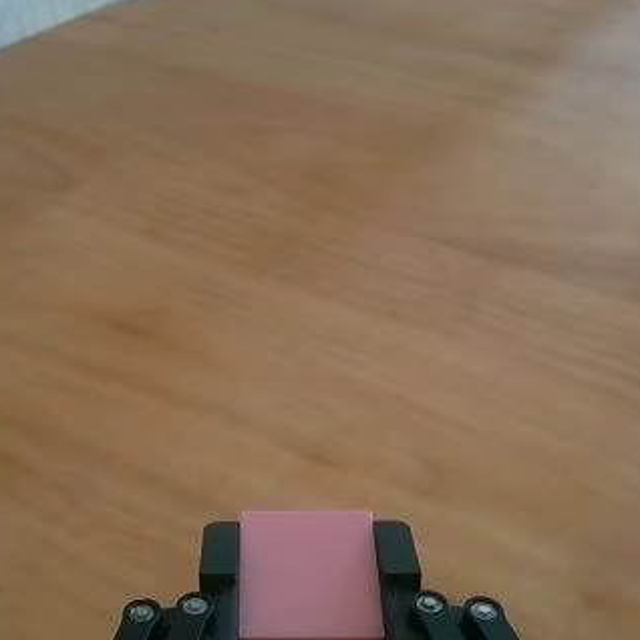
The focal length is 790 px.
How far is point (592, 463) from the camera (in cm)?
22.4
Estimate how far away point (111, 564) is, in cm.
20.3
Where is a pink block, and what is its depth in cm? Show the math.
Pixel: (310, 580)
Opposite edges: (240, 602), (379, 602)
Size in the image = 379 - 240 = 139 px
Real size ~ 2.7 cm
Distance = focal length * real size / size in the image = 790 * 2.7 / 139 = 15.3 cm
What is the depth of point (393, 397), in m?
0.242
